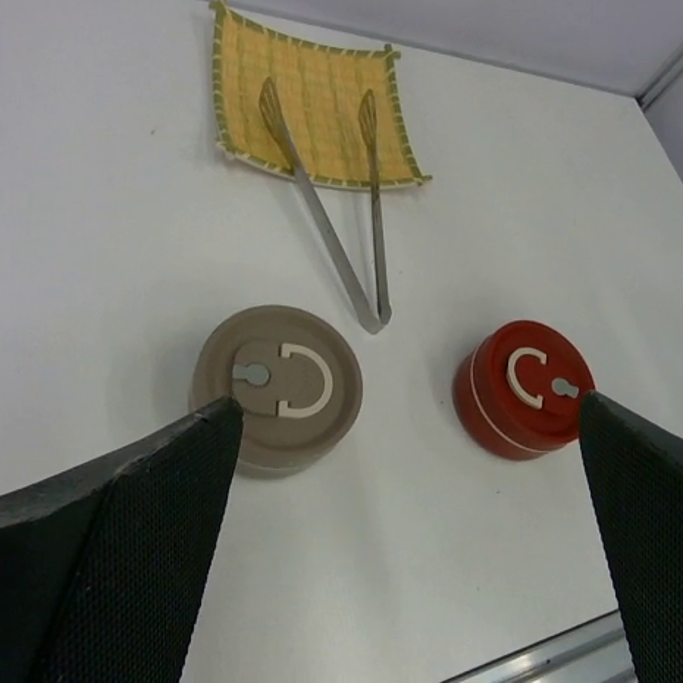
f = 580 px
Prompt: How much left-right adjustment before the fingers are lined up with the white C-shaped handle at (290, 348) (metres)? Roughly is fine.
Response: 0.08 m left.

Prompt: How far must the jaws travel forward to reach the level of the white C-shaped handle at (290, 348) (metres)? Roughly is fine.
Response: About 0.17 m.

